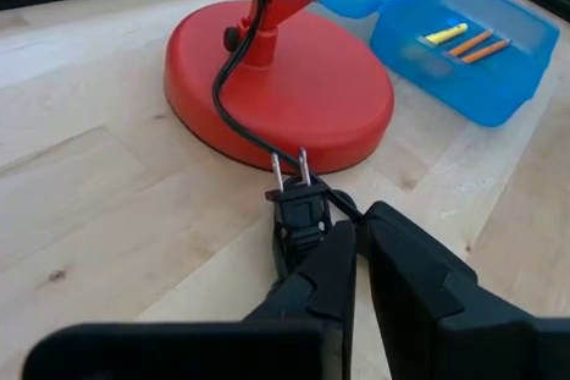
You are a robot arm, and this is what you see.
Input: How big a vertical shift, in the tool frame, aims the gripper at the yellow marker at (448,33), in cm? Format: JSON Count down as positive.
Output: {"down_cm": -4.3}
Input: What translation, sideways and vertical only, points the jaws at the orange pencil at (494,48), in cm? Format: JSON Positive means left and down.
Output: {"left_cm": -17.0, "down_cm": -2.9}
Input: What forward distance along the gripper's axis separates the fingertips from the yellow marker at (448,33), in cm? Format: JSON
Output: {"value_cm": 32.0}
Input: The yellow marker at (448,33) - right of the hand or not? Format: JSON
Output: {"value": true}
